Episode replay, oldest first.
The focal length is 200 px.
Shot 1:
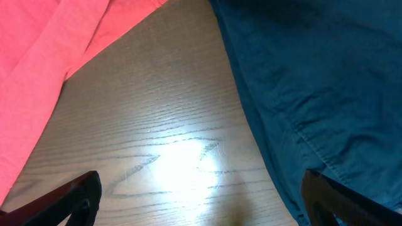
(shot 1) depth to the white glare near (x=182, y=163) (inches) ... 12
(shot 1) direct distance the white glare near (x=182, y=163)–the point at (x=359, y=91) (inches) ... 9
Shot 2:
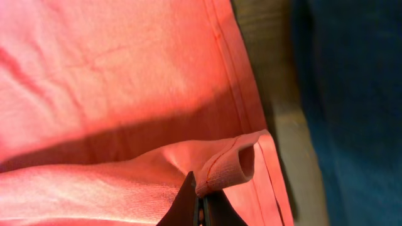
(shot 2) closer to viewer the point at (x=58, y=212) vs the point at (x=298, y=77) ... point at (x=298, y=77)
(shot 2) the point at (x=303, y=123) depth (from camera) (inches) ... 6
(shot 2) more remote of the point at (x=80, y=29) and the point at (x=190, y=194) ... point at (x=80, y=29)
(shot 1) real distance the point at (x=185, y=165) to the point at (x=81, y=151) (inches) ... 6
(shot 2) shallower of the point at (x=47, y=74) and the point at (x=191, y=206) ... point at (x=191, y=206)
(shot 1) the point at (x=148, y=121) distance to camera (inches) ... 11
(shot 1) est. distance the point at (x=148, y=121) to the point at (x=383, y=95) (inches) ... 11
